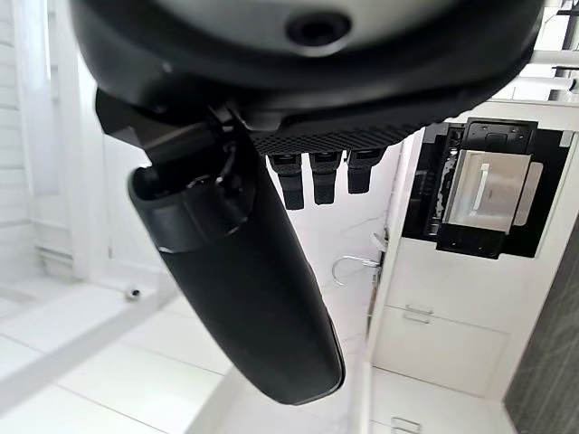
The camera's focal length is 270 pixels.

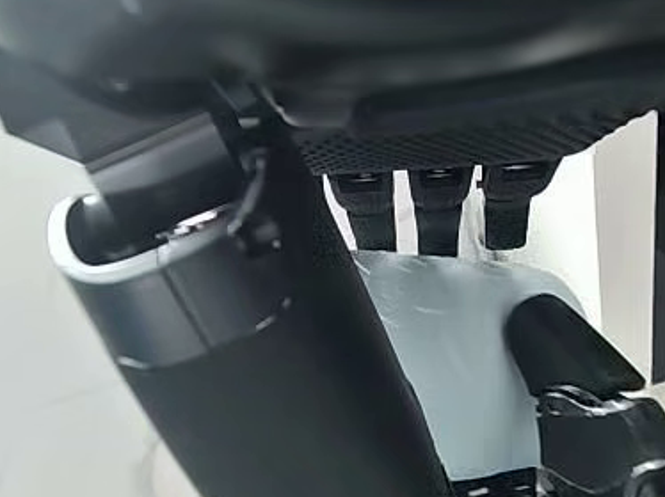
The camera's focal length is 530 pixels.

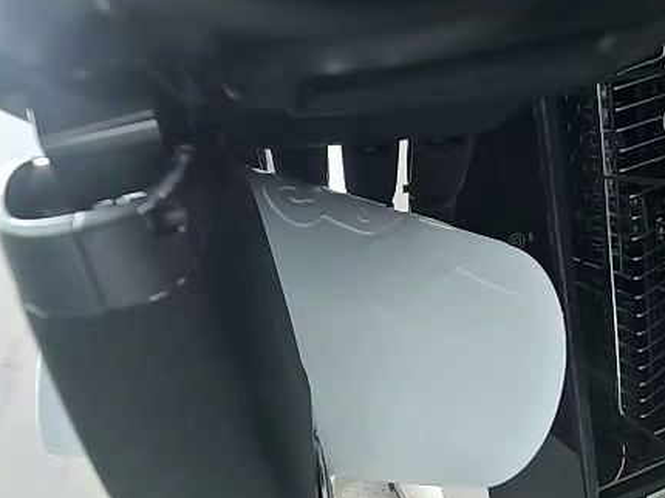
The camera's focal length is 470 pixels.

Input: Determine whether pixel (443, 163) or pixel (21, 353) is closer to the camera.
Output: pixel (443, 163)
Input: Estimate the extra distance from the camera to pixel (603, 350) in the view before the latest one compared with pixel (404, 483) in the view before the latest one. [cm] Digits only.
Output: 7.2
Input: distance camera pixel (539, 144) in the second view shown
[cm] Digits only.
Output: 8.0
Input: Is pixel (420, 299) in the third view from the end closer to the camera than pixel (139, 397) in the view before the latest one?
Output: no
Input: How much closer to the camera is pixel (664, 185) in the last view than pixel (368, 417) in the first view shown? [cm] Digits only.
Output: 87.2
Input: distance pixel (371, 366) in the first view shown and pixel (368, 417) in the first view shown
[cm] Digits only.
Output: 28.1
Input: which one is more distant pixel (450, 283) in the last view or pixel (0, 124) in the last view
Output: pixel (0, 124) in the last view
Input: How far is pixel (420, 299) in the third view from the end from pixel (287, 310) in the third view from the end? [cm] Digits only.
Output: 151.3
